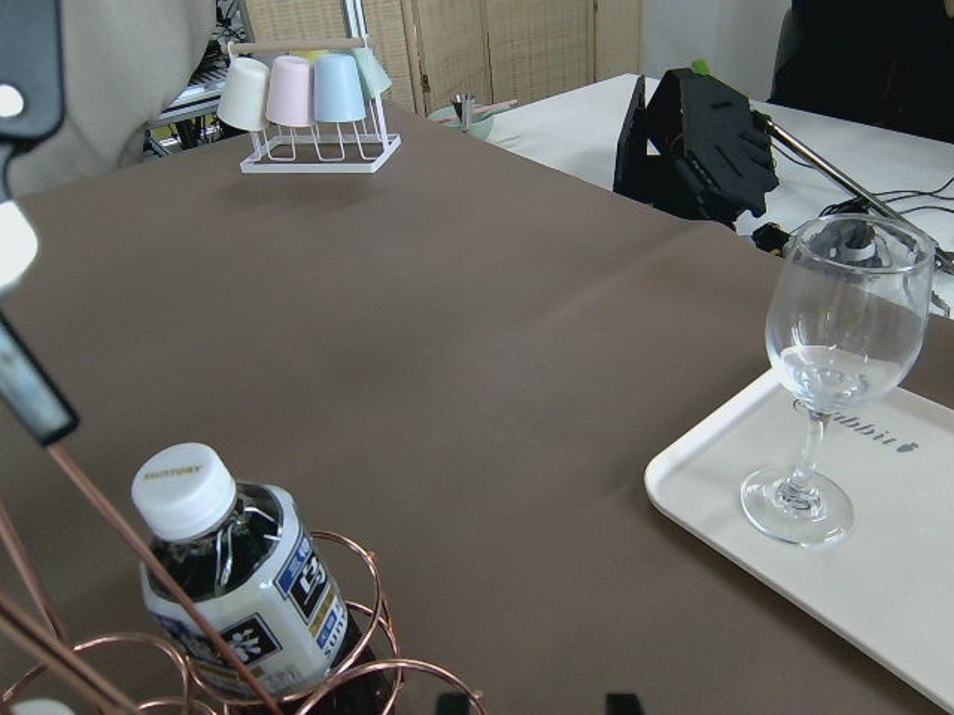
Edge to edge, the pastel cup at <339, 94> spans 2.6 inches.
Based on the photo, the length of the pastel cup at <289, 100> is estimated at 3.7 inches.
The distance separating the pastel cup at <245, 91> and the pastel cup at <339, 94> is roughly 5.5 inches.
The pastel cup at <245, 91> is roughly 2.8 inches across.
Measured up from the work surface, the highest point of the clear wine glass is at 7.8 inches.
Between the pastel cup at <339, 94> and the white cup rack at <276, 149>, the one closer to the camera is the pastel cup.
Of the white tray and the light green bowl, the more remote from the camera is the light green bowl.
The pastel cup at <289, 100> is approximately 2.4 inches in width.
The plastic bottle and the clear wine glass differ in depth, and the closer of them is the plastic bottle.
